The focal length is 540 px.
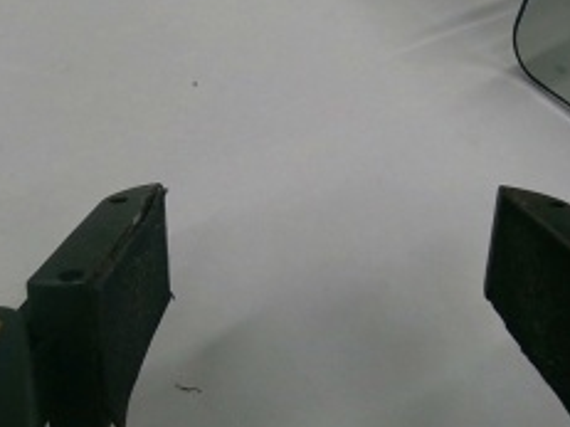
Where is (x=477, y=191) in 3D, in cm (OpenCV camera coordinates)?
(5.2, -0.6, 14.6)

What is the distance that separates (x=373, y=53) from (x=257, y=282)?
0.313 ft

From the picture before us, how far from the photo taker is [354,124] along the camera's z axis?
0.525 ft

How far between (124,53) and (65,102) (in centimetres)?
2.8

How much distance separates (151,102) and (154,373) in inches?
3.34

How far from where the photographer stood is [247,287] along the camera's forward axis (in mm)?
127

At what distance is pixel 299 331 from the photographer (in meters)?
0.121

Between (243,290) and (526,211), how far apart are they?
2.58 inches

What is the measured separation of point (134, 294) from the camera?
8.0 centimetres

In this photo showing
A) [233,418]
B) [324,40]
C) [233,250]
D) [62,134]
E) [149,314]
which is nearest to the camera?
[149,314]

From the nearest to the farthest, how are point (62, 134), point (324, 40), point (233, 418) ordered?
1. point (233, 418)
2. point (62, 134)
3. point (324, 40)

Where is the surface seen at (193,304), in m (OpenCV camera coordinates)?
(-0.021, 0.021, 0.124)

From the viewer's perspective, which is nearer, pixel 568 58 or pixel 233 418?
pixel 233 418

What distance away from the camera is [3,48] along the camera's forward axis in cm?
17.6

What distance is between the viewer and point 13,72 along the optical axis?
169 millimetres

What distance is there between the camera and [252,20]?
189 mm

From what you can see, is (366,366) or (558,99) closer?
(366,366)

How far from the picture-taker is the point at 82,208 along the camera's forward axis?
0.138 m

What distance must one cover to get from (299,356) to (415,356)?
0.083ft

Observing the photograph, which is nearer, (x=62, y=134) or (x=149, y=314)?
(x=149, y=314)

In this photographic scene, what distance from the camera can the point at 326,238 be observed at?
0.446ft

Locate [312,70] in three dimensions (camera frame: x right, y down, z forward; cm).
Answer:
(0.9, -4.7, 17.4)

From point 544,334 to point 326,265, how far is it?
0.057 metres
